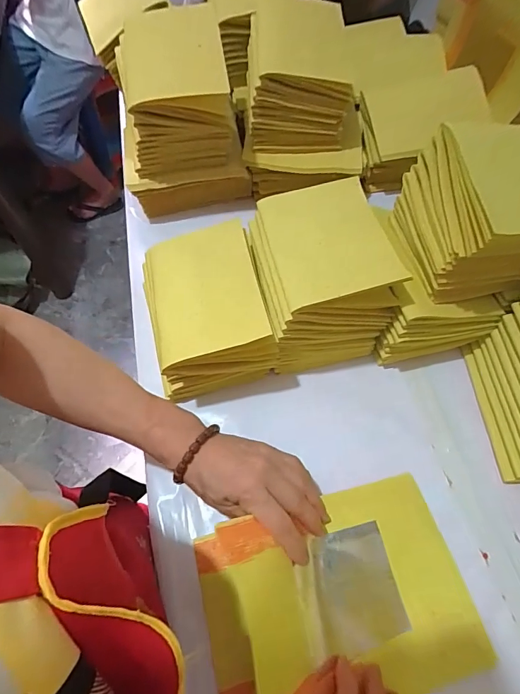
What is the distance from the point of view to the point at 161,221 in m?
0.595

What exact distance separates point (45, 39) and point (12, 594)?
1.768 m

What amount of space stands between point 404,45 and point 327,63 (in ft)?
0.416

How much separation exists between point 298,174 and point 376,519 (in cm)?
44.1

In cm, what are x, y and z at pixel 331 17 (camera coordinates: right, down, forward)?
(10.1, -46.3, 56.4)

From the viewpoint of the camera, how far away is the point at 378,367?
1.527 feet

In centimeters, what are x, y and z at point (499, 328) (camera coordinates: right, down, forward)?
(25.0, -2.0, 42.0)

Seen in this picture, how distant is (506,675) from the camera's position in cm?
33.0

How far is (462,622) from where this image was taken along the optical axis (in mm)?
342

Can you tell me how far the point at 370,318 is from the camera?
0.401 metres

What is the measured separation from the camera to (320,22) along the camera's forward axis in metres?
0.571

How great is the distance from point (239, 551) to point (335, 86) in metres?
0.499

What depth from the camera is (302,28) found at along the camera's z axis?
0.576m

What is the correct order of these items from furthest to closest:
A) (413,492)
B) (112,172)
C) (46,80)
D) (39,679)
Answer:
(112,172), (46,80), (413,492), (39,679)

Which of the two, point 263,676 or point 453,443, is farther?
point 453,443

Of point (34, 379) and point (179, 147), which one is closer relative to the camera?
point (34, 379)

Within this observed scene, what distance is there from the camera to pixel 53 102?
140.7 centimetres

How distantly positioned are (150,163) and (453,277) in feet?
1.287

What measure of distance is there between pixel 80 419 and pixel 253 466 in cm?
15.1

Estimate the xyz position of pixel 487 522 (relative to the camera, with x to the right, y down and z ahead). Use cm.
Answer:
(21.8, 16.9, 38.6)

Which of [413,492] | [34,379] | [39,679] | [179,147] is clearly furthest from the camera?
[179,147]

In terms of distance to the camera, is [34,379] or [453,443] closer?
[34,379]

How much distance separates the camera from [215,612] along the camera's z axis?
34.9 centimetres
